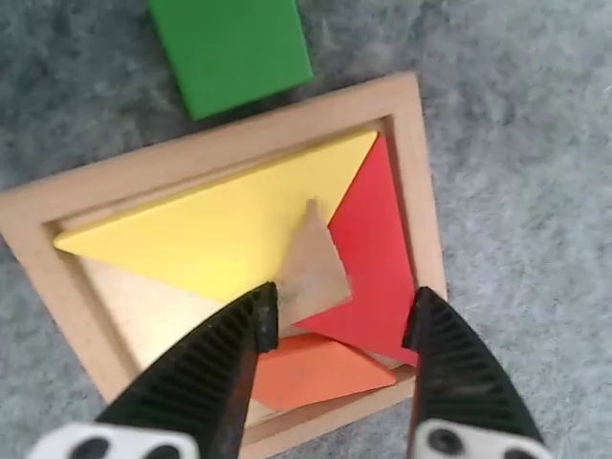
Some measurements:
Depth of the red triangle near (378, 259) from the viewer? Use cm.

It's roughly 14.6 cm from the lens.

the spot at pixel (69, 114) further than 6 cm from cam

yes

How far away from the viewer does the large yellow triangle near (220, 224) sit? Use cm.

I'd estimate 12.6 cm.

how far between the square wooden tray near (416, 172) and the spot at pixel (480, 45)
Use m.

Straight line: 0.046 m.

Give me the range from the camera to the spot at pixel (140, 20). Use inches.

About 4.4 in.

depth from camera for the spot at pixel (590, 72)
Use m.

That's 0.154 m.

